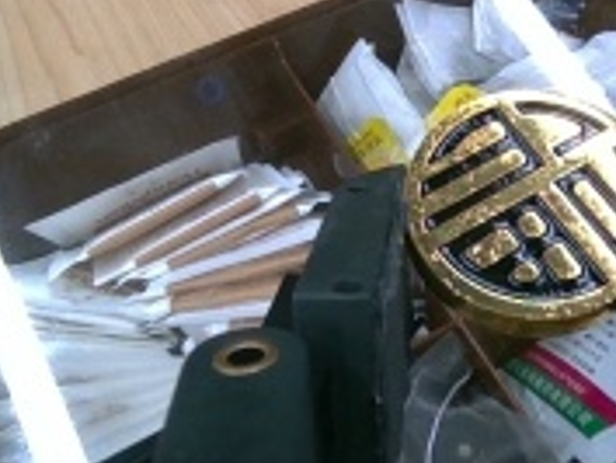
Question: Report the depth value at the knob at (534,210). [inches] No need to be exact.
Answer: 4

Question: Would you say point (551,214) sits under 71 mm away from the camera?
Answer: No

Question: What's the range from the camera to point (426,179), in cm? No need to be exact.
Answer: 9

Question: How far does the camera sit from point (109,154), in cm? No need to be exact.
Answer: 26

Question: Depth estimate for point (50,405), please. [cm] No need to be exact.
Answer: 21

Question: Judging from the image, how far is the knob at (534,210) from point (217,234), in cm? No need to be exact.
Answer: 17

